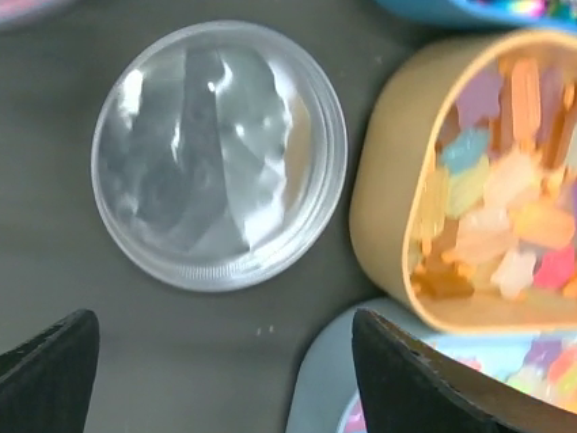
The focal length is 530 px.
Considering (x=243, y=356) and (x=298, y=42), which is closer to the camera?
(x=298, y=42)

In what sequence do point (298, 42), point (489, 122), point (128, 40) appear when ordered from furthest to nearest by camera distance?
point (489, 122)
point (298, 42)
point (128, 40)

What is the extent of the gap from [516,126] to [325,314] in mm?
103

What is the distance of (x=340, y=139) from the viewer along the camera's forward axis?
7.89 inches

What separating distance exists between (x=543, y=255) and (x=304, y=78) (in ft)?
0.440

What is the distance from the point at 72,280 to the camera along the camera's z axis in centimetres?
17.2

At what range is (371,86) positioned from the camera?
20.1cm

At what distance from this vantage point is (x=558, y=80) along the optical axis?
0.214 metres

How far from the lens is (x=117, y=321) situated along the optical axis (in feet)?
0.599

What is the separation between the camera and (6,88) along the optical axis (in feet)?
0.492

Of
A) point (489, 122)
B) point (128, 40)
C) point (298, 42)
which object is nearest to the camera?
point (128, 40)

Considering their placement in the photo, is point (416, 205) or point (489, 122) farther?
point (489, 122)

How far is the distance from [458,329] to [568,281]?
0.274 ft

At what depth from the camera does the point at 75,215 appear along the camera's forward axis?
0.167 metres

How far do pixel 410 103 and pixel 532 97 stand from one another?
0.206 ft

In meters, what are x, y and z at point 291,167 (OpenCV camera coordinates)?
(0.001, -0.017, 0.195)

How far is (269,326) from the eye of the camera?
21.0 centimetres

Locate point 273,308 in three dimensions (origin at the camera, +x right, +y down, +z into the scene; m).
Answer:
(-0.006, 0.036, 0.208)

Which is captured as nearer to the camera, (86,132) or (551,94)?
(86,132)

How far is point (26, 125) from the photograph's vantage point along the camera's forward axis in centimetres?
15.4

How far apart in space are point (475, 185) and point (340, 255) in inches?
2.32

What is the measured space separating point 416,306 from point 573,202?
0.105 metres

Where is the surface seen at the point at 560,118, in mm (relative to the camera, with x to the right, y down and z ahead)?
(107, -38, 225)
